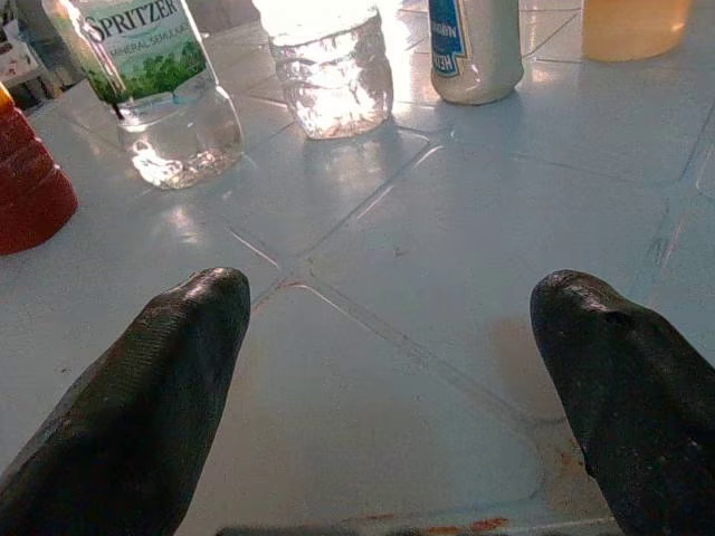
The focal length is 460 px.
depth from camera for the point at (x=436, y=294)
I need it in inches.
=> 5.7in
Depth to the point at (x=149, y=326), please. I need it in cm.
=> 6.9cm
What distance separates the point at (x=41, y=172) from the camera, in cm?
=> 23.5cm
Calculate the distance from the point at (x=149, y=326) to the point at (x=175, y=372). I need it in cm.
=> 0.9cm
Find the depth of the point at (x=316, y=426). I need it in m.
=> 0.114m
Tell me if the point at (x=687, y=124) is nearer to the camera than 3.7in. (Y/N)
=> N
